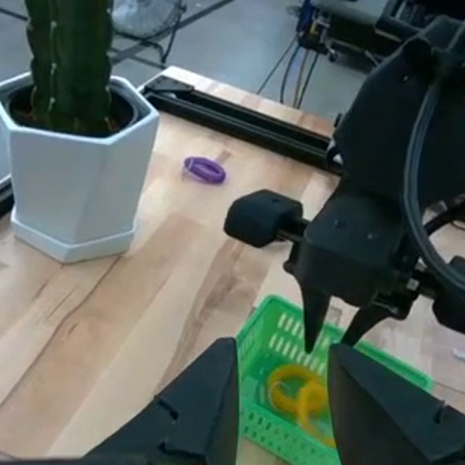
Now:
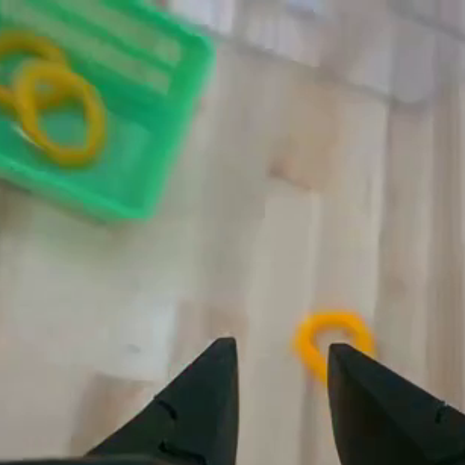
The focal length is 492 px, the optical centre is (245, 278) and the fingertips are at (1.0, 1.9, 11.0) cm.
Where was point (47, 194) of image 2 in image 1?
out of view
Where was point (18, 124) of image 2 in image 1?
[297, 423]
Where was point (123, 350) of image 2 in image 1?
out of view
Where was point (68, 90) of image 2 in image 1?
[324, 402]
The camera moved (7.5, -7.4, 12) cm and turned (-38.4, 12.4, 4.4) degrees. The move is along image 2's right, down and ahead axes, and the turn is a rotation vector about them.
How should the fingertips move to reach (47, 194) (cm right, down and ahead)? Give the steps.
Match in image 1: out of view, so can't triangulate
Estimated depth ~ 26.1 cm
Right of the camera = (x - centre x) * depth / focal length = (47 - 245) * 26.1 / 492 = -10.5 cm
Down from the camera = (y - centre y) * depth / focal length = (194 - 278) * 26.1 / 492 = -4.5 cm
From the fingertips = (right, down, depth) - fingertips = (-10.5, -4.5, 26.1) - (1.0, 1.9, 11.0) = (-11.5, -6.4, 15.1) cm
If I closed now, would that point be between the fingertips? no
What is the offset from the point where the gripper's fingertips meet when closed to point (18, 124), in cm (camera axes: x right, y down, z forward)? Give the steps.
Match in image 1: (297, 423)
Lens distortion: small
Without the rotation = (297, 423) rotated by (38.4, -12.4, -4.4) degrees = (184, 78)
Shift in x = 184 - 18 = 166 px
Pixels from centre = 184 - 245 = -61 px
Depth = (focal length * move right - pixels from centre * move ahead) / shift = (492 * 7.5 - (-61) * 12) / 166 = (3690 - (-732)) / 166 = 4422 / 166 = 26.6 cm
Right of the camera = (x - centre x) * depth / focal length = (18 - 245) * 26.6 / 492 = -12.3 cm
Down from the camera = (y - centre y) * depth / focal length = (124 - 278) * 26.6 / 492 = -8.3 cm
From the fingertips = (right, down, depth) - fingertips = (-12.3, -8.3, 26.6) - (1.0, 1.9, 11.0) = (-13.3, -10.2, 15.6) cm
If I closed now, would that point be between the fingertips? no
